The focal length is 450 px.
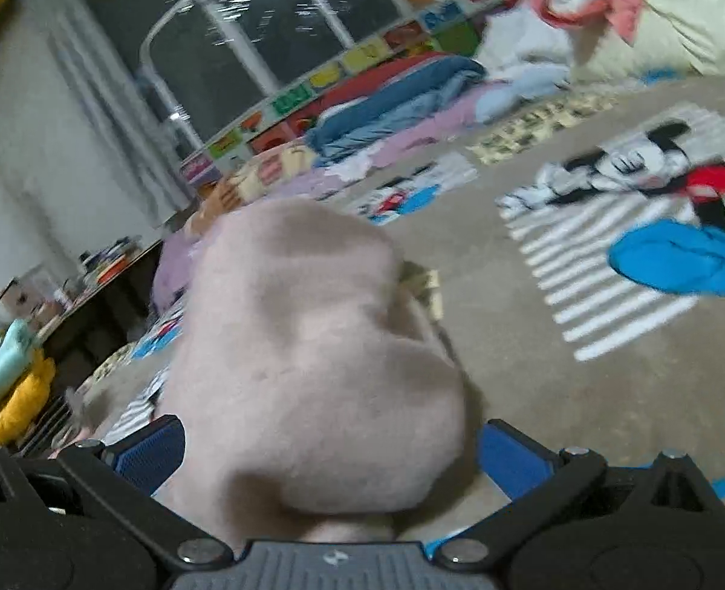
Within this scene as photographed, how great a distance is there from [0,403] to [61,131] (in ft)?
6.091

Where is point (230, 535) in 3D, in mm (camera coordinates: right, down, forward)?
(-55, 102, 166)

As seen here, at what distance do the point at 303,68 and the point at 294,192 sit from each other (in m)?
0.665

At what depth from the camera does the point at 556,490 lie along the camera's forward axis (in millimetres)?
71

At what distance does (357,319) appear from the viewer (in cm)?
20.3

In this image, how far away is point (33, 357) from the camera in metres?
0.562

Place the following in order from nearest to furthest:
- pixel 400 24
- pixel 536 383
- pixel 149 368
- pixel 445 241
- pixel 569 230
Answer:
pixel 536 383, pixel 569 230, pixel 445 241, pixel 149 368, pixel 400 24

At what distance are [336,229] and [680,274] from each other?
231mm

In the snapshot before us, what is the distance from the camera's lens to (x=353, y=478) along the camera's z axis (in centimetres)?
17.0

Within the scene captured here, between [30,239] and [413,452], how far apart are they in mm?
2530

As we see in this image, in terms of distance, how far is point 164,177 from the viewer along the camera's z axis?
69.45 inches

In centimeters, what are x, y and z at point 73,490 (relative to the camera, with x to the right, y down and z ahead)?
(-5.6, 3.8, 6.8)

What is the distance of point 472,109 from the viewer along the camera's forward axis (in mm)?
1110

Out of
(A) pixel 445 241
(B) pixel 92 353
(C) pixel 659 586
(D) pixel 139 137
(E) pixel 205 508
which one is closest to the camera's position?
(C) pixel 659 586

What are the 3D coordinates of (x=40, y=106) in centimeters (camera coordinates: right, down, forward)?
(-162.2, -99.3, 171.8)

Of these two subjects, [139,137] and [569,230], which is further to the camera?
[139,137]

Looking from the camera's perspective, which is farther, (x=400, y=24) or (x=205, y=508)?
(x=400, y=24)

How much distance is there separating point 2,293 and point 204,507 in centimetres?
208.8

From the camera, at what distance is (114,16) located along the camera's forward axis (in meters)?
1.558

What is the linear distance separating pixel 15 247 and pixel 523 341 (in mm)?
2465

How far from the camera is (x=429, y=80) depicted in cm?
121.0

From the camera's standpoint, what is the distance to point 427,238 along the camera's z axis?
20.71 inches

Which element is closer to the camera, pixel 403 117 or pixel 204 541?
pixel 204 541
